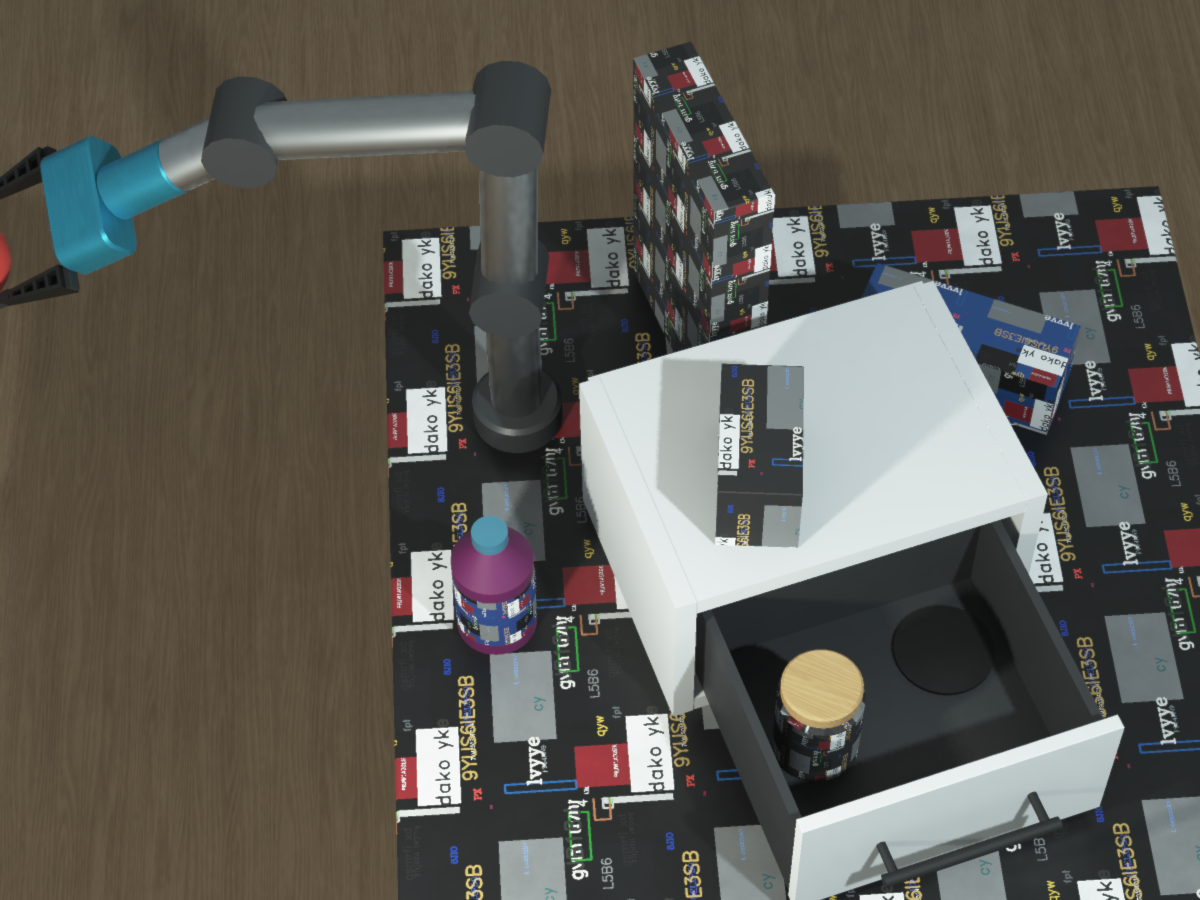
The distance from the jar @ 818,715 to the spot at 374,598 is 128 centimetres.
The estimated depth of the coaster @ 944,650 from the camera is 221 centimetres.
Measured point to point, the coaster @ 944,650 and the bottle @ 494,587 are 38 centimetres apart.
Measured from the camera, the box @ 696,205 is 218 centimetres away.
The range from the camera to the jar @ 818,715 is 206 centimetres.
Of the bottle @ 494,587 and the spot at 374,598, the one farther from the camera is the spot at 374,598.
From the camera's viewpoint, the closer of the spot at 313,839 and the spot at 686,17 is the spot at 313,839.
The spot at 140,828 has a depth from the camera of 309 centimetres.
